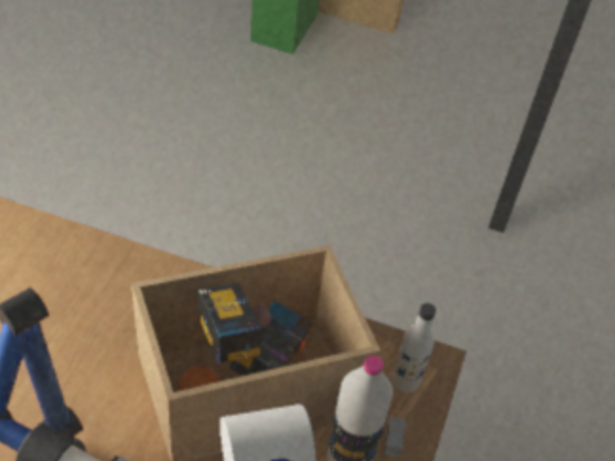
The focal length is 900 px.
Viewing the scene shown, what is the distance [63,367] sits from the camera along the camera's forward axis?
175.5 centimetres

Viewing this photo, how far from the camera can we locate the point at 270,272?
1.720 metres

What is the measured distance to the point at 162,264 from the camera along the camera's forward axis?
1.959 meters

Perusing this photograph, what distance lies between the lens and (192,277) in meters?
1.657

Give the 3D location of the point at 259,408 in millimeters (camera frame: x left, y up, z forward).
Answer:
(87, -316, 1581)

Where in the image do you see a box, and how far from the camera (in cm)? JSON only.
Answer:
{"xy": [228, 323], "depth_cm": 157.5}

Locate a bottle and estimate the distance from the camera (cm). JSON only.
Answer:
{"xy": [359, 420], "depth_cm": 149.0}

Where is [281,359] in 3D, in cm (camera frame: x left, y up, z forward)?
(4.8, -23.6, 163.8)

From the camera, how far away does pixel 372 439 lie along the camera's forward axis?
1.545 meters

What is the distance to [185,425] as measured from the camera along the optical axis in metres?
1.539

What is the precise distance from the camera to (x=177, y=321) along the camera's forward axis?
5.685 feet

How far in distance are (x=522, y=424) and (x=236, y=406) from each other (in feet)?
5.154

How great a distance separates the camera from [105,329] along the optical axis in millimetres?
1827
